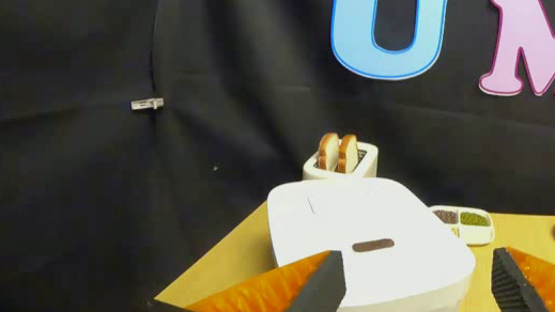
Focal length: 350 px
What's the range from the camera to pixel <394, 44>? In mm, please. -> 765 millimetres.
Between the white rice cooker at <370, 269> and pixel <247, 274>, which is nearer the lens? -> The white rice cooker at <370, 269>.
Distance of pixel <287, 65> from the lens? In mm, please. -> 896 millimetres.
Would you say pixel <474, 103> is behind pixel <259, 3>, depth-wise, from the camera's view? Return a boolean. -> False
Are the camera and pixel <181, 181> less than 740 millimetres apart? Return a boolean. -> False
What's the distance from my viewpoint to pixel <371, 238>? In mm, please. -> 413 millimetres.
